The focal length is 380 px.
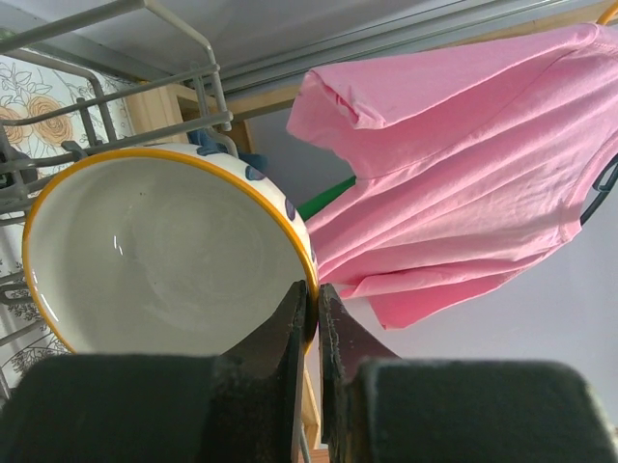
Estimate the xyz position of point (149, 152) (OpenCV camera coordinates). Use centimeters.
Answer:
(-5.4, -2.7, 12.3)

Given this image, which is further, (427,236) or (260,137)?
(260,137)

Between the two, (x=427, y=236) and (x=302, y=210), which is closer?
(x=302, y=210)

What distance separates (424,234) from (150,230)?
1.274 ft

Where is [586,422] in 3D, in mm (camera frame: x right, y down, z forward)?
(23, 16, 31)

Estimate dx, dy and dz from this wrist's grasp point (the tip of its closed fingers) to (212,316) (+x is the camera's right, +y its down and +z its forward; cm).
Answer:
(-4.7, 2.0, 3.0)

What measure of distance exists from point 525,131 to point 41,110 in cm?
38.8

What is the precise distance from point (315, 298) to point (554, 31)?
0.28m

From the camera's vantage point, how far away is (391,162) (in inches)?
12.52

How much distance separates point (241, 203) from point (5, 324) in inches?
7.36

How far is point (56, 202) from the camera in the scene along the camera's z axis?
13.4 centimetres

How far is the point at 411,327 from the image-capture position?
61.9cm

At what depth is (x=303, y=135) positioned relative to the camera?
1.180 ft

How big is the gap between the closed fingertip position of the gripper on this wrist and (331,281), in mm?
428

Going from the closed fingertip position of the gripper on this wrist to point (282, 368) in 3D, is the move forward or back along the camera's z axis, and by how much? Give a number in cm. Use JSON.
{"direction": "back", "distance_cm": 10.8}

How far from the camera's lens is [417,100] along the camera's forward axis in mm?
257

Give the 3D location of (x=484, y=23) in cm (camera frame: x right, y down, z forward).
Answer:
(22.6, -27.9, 49.1)

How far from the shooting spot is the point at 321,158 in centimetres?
58.3

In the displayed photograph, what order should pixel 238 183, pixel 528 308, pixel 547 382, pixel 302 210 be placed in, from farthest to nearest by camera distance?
pixel 528 308
pixel 302 210
pixel 238 183
pixel 547 382

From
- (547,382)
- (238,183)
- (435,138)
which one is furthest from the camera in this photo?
(435,138)

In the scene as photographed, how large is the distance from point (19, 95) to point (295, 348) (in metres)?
0.30

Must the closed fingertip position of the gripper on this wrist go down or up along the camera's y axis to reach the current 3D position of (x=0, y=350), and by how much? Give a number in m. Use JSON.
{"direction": "down", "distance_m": 0.049}

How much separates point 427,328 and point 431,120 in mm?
405

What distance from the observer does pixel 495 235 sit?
0.48m

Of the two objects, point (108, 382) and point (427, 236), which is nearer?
point (108, 382)

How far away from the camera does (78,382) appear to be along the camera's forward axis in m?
0.03

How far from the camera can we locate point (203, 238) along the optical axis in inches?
6.58
